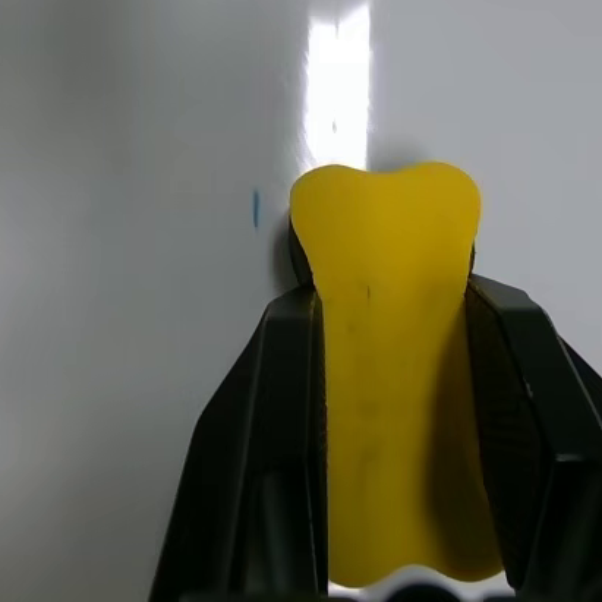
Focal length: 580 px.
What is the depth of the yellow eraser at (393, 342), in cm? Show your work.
Physical size ≈ 6.1 cm
Opposite edges: (384, 173), (405, 563)
Size in the image = √((405 − 384)² + (563 − 173)²) = 391 px
Depth = focal length × physical size / size in the image = 580 × 6.1 / 391 = 9.0 cm
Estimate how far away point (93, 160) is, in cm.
11.4
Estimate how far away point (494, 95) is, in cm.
13.2
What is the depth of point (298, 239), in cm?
9.7
